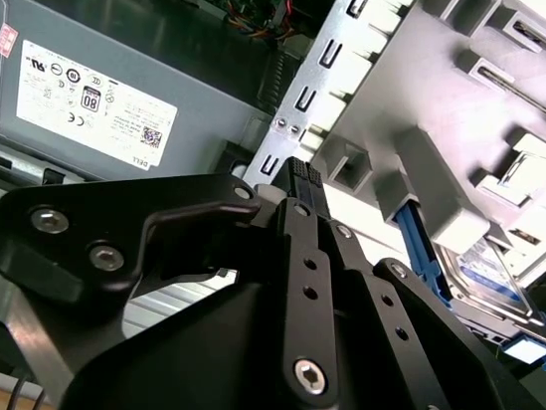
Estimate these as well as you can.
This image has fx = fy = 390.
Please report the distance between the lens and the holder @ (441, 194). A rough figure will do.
Maybe 27 cm.

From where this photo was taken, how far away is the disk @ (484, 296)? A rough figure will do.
It's 28 cm away.

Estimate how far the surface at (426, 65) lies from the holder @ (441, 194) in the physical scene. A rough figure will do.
It's about 12 cm.

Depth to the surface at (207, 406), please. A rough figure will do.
6 cm, roughly.

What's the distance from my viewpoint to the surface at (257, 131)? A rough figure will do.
Maybe 20 cm.

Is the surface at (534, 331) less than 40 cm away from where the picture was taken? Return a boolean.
true

